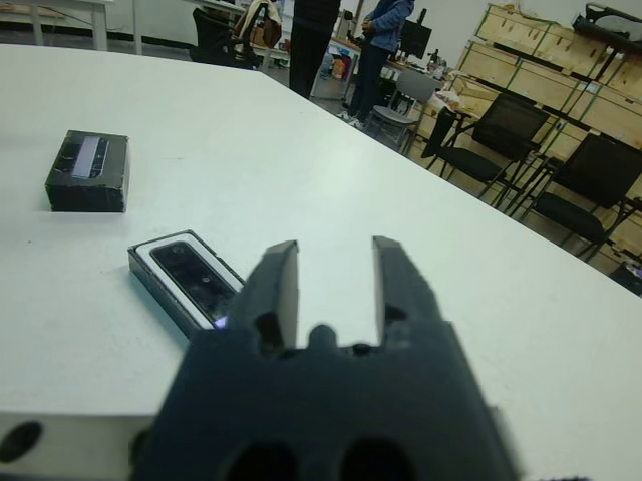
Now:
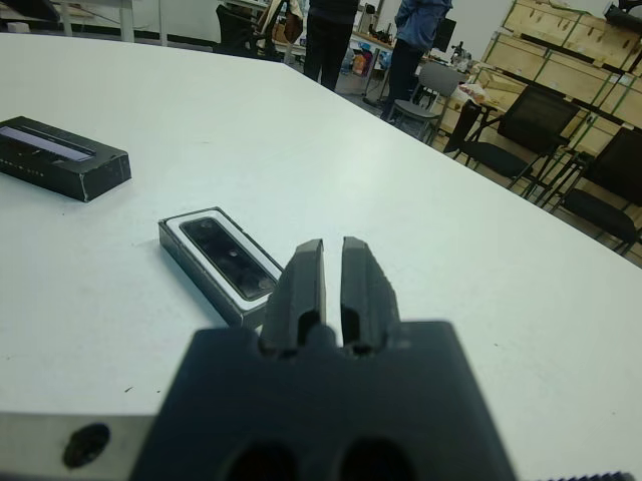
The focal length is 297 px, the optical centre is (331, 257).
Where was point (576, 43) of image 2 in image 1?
[545, 52]
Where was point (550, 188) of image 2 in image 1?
[522, 192]
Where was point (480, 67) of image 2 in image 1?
[455, 75]
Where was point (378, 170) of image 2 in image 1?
[354, 184]
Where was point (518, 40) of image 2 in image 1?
[490, 49]
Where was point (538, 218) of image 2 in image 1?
[507, 228]
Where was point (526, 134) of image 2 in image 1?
[499, 140]
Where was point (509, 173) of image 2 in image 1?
[483, 178]
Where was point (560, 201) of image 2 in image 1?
[532, 205]
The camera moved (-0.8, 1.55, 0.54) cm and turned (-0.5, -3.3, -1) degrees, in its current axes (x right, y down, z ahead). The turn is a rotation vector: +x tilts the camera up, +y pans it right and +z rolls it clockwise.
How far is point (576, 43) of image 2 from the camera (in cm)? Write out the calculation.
Match in image 1: (545, 52)
Lens distortion: too large to triangulate
Estimated depth ≈ 216.9 cm
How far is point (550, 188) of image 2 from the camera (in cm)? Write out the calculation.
Match in image 1: (522, 192)
Lens distortion: small
With the camera's turn undone = (522, 192) rotated by (0.5, 3.3, 1) degrees = (549, 190)
Parallax in y = 190 - 188 = 2 px, too small to triangulate
Estimated depth ≈ 222.9 cm
